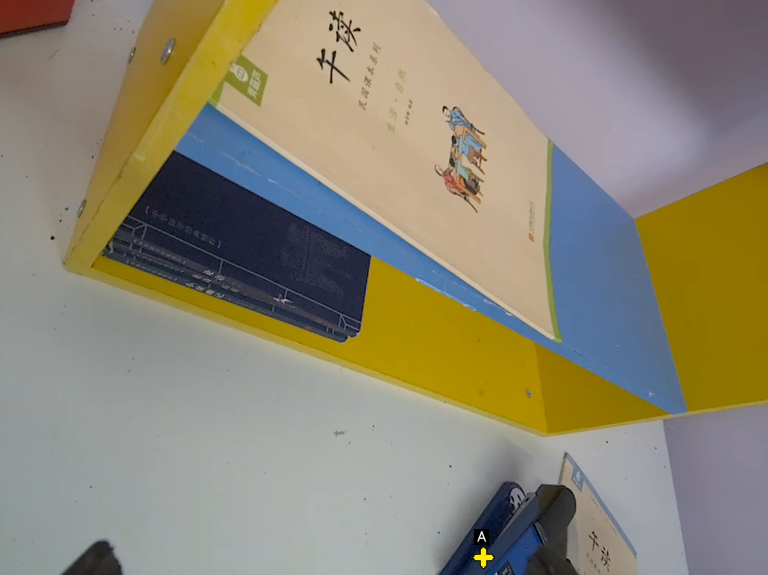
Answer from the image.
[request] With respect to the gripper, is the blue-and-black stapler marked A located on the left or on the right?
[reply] Right
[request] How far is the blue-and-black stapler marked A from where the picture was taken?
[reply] 15.6 inches
